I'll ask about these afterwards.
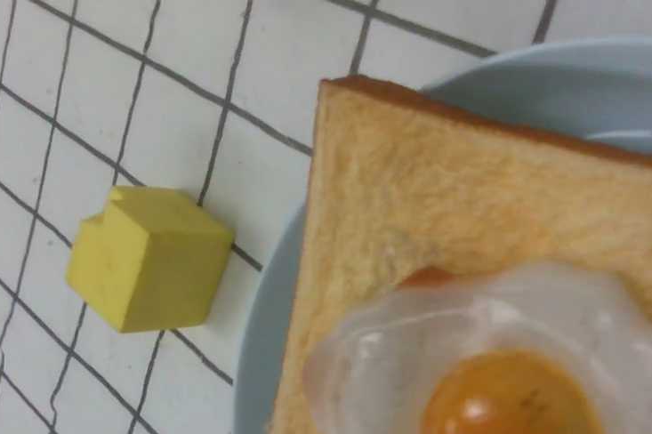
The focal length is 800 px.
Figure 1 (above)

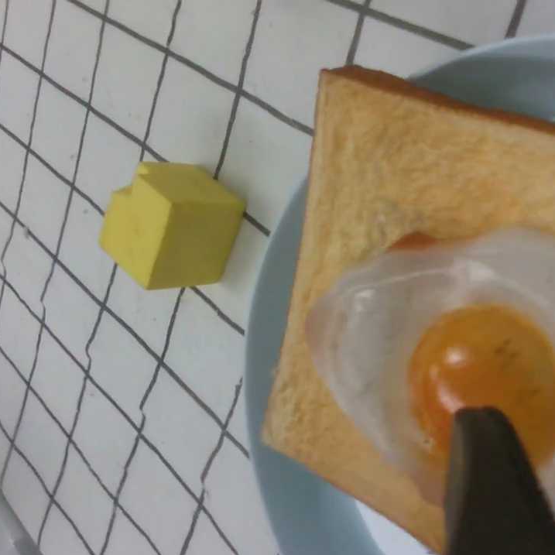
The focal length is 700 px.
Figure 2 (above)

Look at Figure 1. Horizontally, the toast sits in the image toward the right.
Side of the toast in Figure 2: right.
